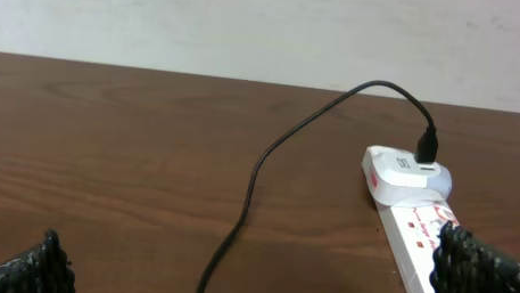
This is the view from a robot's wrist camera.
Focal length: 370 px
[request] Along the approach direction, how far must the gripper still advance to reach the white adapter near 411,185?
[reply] 20.9 centimeters
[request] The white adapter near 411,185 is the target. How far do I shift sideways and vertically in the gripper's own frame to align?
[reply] right: 14.6 centimeters / down: 10.3 centimeters
